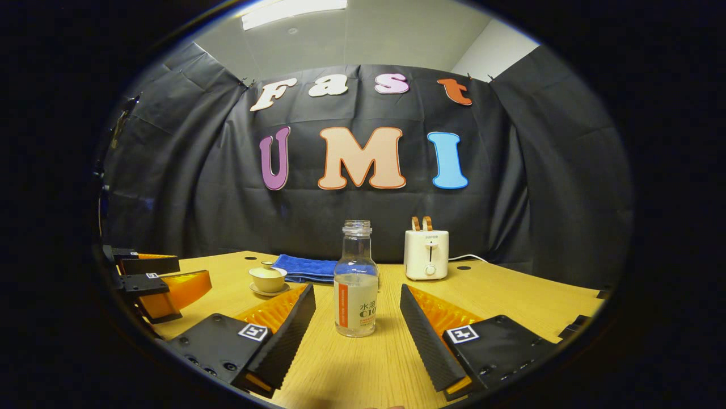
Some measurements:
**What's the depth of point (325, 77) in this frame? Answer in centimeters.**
Around 83.6 cm.

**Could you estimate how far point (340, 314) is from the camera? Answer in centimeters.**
About 20.2 cm from the camera.

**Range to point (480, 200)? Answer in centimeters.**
About 66.7 cm from the camera.

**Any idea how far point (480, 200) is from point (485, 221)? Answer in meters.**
Close to 0.111 m.

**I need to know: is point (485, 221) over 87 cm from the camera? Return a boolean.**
false

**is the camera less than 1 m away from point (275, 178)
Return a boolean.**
true

